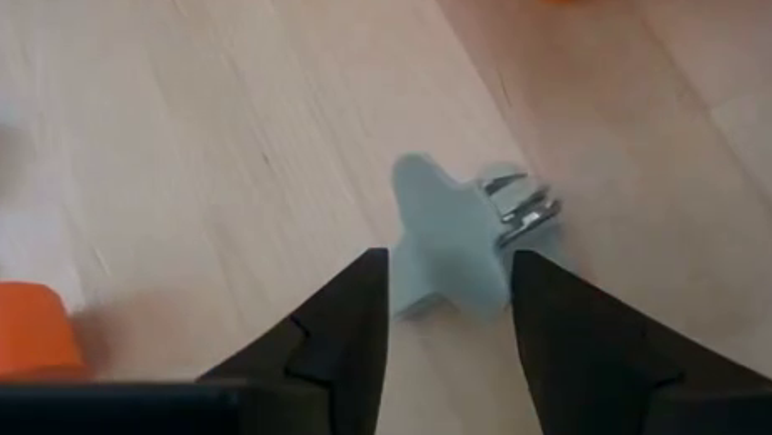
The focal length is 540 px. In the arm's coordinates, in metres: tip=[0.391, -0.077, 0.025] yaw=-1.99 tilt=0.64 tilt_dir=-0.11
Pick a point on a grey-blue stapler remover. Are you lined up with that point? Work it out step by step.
Grey-blue stapler remover: at (448, 238)
Where the gripper would land, going straight down: (474, 286)
Error right in the image ≈ -0.007 m
Error up in the image ≈ 0.013 m
Image right, in the arm's axes = (cos(yaw), sin(yaw)) = (cos(-1.99), sin(-1.99)) = (-0.407, -0.913)
Image up, in the arm's axes = (-sin(yaw), cos(yaw)) = (0.913, -0.407)
Move = error right * image right + error up * image up = -0.007 * (-0.407, -0.913) + 0.013 * (0.913, -0.407) = (0.015, 0.001) m
New position = tip + move = (0.391, -0.077) + (0.015, 0.001) = (0.406, -0.076) m
Distance to move = sqrt(0.015^2 + 0.001^2) = 0.015 m
Lined up (within 0.02 m)? 0.015 < 0.02, so yes
